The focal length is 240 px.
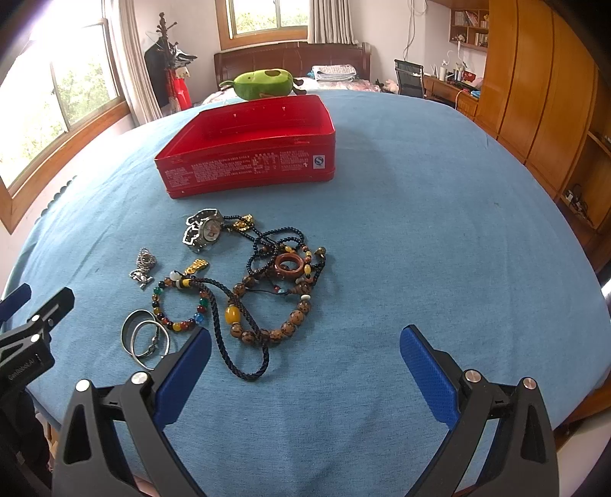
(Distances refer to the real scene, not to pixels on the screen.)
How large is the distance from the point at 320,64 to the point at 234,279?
2.884 meters

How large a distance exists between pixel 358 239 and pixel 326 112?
0.221m

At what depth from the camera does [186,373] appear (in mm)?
79

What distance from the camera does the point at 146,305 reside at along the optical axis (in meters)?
0.200

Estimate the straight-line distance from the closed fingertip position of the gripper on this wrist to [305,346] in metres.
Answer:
0.057

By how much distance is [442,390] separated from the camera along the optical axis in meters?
0.064

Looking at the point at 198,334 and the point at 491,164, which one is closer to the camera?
the point at 198,334

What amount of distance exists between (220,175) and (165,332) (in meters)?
0.205

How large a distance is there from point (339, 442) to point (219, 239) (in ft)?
0.750

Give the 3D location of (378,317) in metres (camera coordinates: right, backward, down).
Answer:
(0.062, -0.188, 0.048)

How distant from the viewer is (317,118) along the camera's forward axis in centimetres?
41.6

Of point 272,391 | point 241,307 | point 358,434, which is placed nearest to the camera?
point 358,434

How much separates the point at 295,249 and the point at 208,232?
0.097 metres

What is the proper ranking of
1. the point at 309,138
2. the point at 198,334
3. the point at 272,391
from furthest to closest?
the point at 309,138 > the point at 272,391 > the point at 198,334

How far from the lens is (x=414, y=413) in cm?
13.6

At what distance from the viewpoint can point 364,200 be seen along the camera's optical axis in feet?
0.906

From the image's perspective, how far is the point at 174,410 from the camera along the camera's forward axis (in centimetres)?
6.3

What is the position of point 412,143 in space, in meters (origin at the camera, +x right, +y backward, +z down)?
(0.209, -0.380, -0.228)

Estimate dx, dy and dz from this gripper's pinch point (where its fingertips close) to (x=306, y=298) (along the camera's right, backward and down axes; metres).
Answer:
(0.000, -0.066, -0.005)

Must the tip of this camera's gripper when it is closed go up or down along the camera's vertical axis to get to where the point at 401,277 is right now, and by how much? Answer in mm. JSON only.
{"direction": "up", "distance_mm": 21}

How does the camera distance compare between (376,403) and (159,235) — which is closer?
(376,403)

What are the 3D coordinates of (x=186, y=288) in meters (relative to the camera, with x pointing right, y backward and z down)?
(-0.119, -0.212, 0.027)

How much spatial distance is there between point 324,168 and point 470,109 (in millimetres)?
2264

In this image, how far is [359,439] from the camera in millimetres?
130

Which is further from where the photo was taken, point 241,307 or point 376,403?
point 241,307

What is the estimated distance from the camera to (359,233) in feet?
0.802

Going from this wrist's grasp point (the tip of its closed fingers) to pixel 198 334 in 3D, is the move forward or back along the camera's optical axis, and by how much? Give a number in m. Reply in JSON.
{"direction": "back", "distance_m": 0.033}
